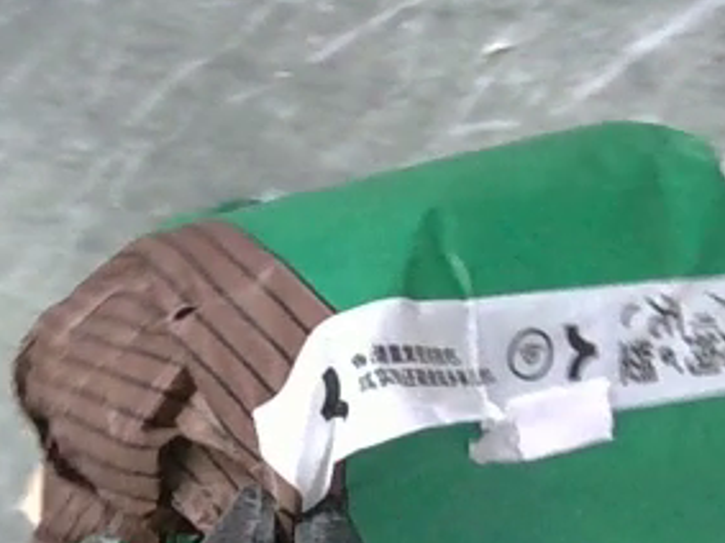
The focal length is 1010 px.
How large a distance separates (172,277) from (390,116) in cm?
27.2

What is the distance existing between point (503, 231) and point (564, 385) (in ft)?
0.094

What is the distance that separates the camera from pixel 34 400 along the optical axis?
179 mm

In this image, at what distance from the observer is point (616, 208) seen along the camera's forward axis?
188 mm

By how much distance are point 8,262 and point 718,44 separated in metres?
0.344

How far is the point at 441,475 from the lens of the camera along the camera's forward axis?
0.508ft

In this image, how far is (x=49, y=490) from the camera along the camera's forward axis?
0.582 ft

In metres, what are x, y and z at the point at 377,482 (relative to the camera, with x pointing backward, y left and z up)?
(-0.149, -0.002, -0.032)

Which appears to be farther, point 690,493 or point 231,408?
point 690,493

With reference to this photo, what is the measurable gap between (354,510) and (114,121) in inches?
15.62

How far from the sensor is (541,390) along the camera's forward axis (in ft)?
0.537

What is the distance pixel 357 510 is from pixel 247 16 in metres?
0.380

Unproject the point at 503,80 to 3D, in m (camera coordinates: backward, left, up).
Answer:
(-0.412, -0.056, 0.075)

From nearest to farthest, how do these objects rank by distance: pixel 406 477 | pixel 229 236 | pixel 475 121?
1. pixel 406 477
2. pixel 229 236
3. pixel 475 121

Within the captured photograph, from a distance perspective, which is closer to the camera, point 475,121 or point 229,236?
point 229,236

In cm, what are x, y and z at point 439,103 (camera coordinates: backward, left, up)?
(-42.2, -3.1, 6.7)

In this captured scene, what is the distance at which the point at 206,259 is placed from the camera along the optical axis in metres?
0.171

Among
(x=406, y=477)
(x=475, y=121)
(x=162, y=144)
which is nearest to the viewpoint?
(x=406, y=477)

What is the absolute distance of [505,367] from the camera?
0.162m

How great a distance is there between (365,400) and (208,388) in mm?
27

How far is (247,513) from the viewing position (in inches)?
4.98

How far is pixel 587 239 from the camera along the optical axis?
7.13 inches

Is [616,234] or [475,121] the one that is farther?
[475,121]
